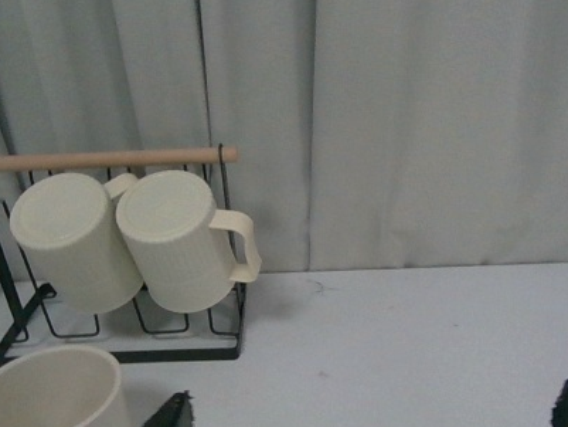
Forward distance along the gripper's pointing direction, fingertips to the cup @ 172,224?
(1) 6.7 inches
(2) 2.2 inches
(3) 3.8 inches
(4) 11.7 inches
(4) 11.7 inches

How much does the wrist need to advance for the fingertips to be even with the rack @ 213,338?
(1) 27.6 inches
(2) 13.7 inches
(2) 13.7 inches

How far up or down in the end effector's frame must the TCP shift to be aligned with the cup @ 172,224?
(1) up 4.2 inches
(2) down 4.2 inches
(2) down 4.2 inches

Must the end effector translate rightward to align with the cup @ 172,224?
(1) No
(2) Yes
(1) No

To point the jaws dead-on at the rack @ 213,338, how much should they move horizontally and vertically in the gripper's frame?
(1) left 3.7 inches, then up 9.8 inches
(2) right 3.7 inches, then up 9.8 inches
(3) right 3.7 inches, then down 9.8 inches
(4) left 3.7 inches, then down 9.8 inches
(4) left 3.7 inches, then down 9.8 inches

